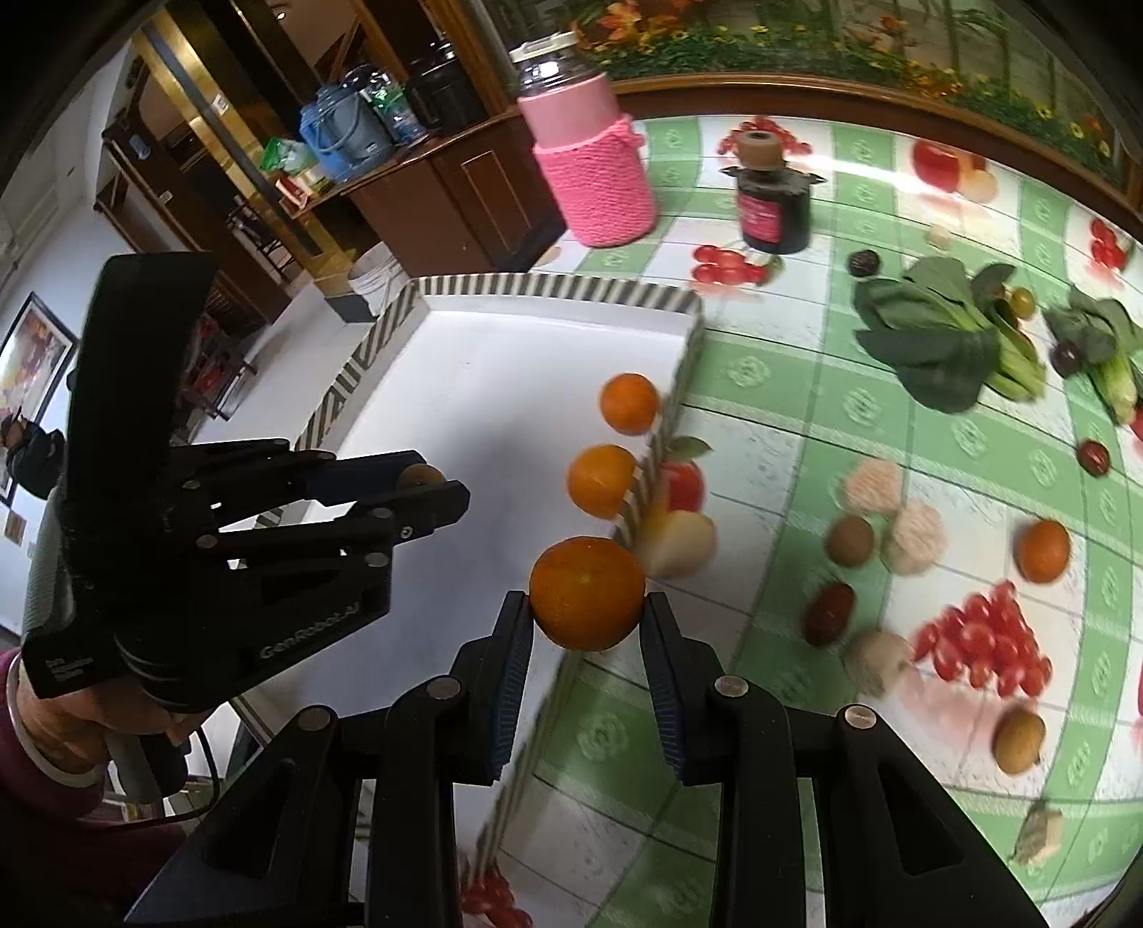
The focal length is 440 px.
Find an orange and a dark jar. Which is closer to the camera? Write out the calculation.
Orange: pixel (588, 594), depth ≈ 10.8 cm
Dark jar: pixel (774, 193), depth ≈ 22.5 cm
Comparison: 10.8 < 22.5
Closer to the camera: orange
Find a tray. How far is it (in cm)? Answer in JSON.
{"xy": [501, 357], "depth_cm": 27.7}
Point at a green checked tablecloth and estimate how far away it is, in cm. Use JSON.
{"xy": [786, 400], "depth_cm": 21.3}
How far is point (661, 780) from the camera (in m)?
0.153
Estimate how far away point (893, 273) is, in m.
0.231
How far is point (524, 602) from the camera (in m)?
0.113
